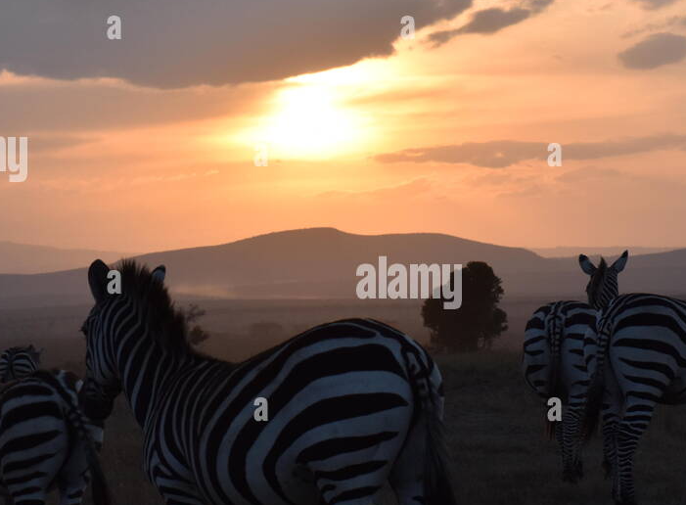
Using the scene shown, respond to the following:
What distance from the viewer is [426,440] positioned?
305 inches

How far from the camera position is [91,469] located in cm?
1064

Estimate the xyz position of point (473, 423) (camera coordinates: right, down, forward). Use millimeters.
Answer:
(2854, 3749, 22382)

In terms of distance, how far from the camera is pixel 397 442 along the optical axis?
24.8ft

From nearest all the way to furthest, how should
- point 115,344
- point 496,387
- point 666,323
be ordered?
point 115,344 < point 666,323 < point 496,387

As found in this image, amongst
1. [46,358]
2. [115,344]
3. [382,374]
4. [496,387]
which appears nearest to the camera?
[382,374]

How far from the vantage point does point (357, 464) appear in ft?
24.3

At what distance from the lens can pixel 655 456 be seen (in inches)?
692

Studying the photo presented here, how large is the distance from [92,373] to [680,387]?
800 centimetres

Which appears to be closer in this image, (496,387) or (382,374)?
(382,374)

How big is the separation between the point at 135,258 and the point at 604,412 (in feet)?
24.8

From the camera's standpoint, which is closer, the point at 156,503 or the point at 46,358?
the point at 156,503

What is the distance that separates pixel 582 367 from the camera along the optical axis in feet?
53.3

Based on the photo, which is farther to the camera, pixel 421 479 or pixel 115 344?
pixel 115 344

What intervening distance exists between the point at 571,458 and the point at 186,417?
30.1ft

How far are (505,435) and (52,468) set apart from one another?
12.3m

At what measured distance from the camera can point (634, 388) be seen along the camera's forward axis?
533 inches

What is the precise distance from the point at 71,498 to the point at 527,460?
30.9ft

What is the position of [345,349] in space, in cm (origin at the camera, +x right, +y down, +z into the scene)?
(2, 71, 756)

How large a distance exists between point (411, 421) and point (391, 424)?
0.30 m

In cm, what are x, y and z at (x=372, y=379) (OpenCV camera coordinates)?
(21, 92, 747)

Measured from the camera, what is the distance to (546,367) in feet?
55.6

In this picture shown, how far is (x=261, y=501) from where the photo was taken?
7.78 meters
